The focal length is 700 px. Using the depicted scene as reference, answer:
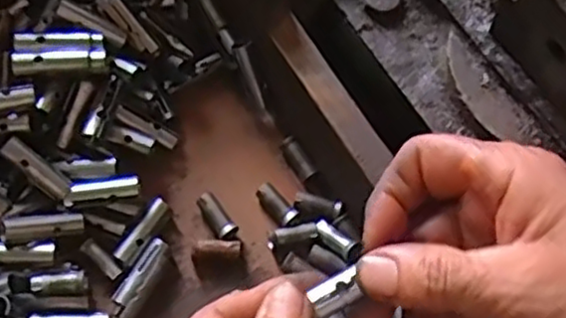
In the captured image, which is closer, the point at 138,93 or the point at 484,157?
the point at 484,157

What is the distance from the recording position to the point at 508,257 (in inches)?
9.10

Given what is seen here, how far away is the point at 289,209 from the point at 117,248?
8.9 centimetres

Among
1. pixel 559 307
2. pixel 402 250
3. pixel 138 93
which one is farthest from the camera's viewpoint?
pixel 138 93

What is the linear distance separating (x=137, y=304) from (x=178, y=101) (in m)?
0.115

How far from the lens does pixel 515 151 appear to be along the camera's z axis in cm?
24.4

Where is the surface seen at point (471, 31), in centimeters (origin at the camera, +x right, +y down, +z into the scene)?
(9.5, -6.5, 35.9)

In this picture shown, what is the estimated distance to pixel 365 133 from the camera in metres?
0.332

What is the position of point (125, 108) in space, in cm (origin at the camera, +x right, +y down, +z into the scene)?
(-8.2, -2.6, 36.6)

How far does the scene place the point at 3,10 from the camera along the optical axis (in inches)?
14.16

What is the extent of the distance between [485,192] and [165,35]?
21.0 centimetres

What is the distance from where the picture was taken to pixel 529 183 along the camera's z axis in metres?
0.237

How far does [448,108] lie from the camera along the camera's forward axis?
359 millimetres

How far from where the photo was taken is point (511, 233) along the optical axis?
0.779 feet

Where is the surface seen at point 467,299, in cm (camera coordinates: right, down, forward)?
(6.0, 4.6, 22.8)

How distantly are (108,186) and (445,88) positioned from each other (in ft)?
0.578

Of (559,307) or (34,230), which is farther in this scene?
(34,230)

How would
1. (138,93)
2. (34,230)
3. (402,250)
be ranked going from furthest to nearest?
(138,93)
(34,230)
(402,250)

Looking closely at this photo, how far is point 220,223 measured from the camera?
1.181ft

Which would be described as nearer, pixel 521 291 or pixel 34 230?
pixel 521 291

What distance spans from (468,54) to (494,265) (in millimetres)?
159

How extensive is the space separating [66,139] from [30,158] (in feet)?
0.075

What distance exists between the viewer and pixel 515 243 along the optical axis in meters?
0.235
